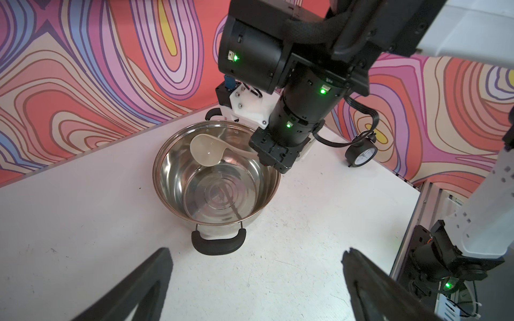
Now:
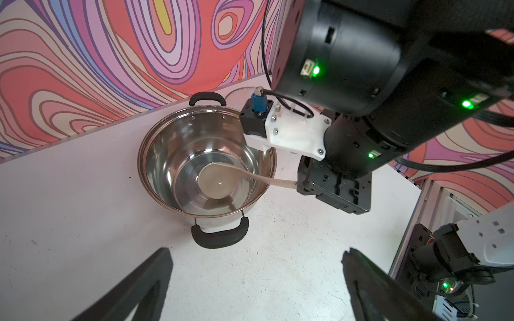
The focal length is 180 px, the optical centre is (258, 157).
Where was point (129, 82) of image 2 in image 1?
[138, 100]
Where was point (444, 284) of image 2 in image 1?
[446, 284]
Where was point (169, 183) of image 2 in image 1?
[180, 192]
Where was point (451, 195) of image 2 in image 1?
[451, 196]
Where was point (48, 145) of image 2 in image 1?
[65, 160]
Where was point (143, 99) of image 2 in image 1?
[151, 114]
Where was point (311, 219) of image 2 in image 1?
[312, 223]
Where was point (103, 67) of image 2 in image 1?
[115, 88]
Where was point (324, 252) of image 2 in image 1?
[325, 255]
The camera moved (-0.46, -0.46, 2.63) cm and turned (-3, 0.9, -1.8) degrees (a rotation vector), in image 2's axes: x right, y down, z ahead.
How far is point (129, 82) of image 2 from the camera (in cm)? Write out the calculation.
In image 1: (138, 100)
Lens distortion: small
Without the rotation = (138, 100) rotated by (3, -0.9, 1.8) degrees = (134, 85)
Shift in x = 134 - 129 = 5 px, too small to triangulate
Depth ≈ 49.6 cm
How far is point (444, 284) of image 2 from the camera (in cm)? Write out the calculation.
In image 1: (446, 284)
Lens distortion: small, but non-square pixels can throw off triangulation
Depth ≈ 35.7 cm
